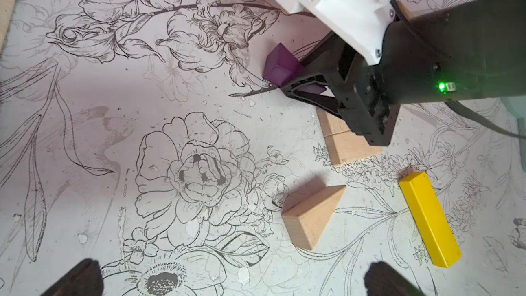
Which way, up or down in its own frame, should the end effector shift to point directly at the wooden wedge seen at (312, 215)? Down
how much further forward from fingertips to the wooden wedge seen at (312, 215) 11.0 cm
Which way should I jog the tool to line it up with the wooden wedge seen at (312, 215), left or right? Right
